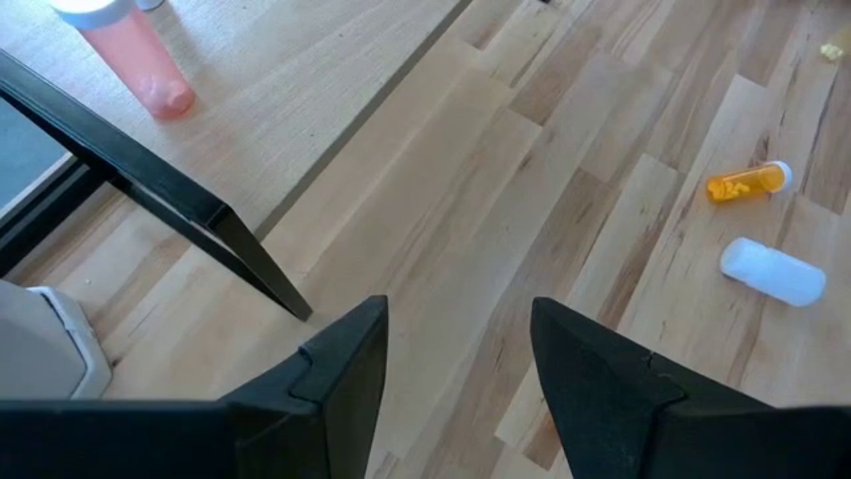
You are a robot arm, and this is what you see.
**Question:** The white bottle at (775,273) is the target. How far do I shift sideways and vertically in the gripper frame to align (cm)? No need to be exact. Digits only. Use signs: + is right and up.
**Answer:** (26, -8)

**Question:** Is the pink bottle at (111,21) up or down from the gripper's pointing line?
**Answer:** up

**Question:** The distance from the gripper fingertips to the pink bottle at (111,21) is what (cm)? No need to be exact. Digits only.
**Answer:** 16

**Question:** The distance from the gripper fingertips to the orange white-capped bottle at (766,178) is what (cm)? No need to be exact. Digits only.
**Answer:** 39

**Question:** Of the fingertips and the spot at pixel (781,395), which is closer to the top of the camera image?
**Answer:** the fingertips

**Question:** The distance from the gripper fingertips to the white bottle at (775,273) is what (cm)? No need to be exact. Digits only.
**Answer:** 34

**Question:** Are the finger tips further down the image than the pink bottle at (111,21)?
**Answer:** yes

